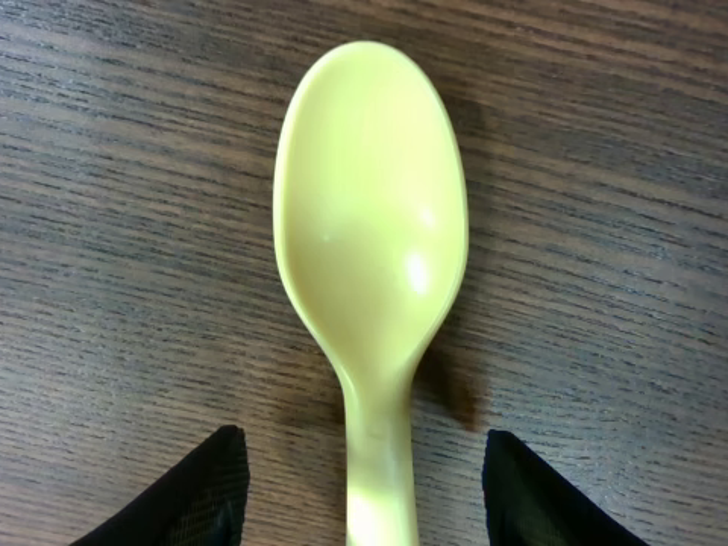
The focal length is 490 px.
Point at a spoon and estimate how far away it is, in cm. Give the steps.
Position in the image: (370, 184)
Edges: (288, 294), (455, 294)
Size in pixels = 455 - 288 = 167 px
Physical size ≈ 3.0 cm
Depth = focal length × physical size / size in pixels = 490 × 3.0 / 167 = 8.8 cm
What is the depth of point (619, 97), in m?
0.08
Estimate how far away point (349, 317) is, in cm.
8.8
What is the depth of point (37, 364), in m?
0.10
